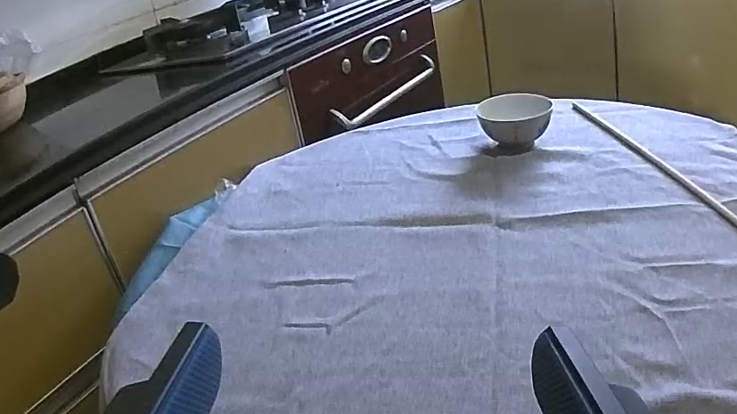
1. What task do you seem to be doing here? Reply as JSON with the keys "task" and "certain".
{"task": "possibly handling items on a cloth-covered table", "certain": false}
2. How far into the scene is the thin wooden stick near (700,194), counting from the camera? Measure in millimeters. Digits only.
564
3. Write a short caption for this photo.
Round cloth-covered table in a kitchen
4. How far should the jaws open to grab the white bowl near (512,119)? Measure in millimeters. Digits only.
99
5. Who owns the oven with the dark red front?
I can't tell from the photo who owns it.
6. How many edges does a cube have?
A cube has 12 edges.
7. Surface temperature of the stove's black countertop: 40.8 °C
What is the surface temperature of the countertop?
40.8 °C
